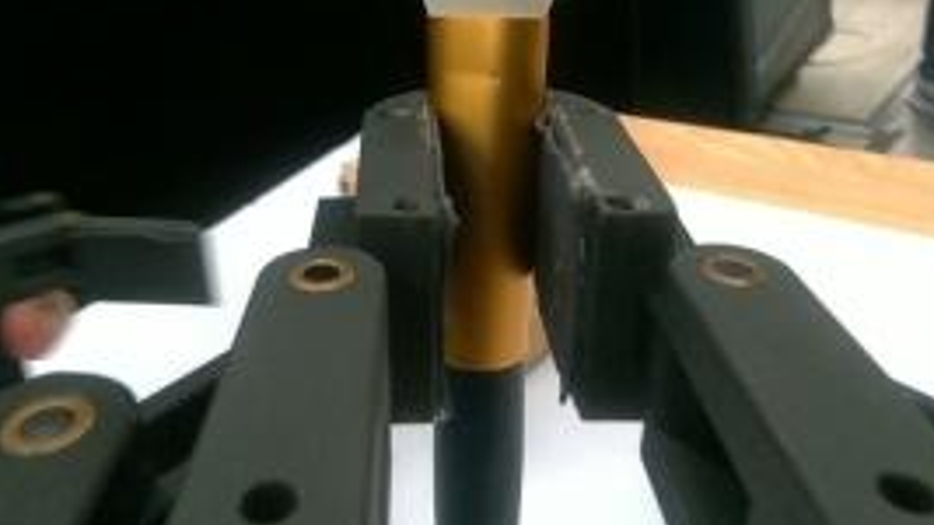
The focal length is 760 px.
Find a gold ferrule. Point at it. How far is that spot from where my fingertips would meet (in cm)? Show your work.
Where the fingertips would meet: at (489, 225), depth ≈ 11.2 cm
Gold ferrule: at (487, 50), depth ≈ 10.0 cm
Ahead = object depth − fingertip depth = 10.0 − 11.2 = -1.2 cm
Right of the fingertips ≈ -0.1 cm
Down from the fingertips ≈ -2.4 cm
Straight-line distance = √(ahead² + right² + down²) = √((-1.2)² + (-0.1)² + (-2.4)²) = 2.7 cm
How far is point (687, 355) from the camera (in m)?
0.068
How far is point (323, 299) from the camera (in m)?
0.064
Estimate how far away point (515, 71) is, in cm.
10.1
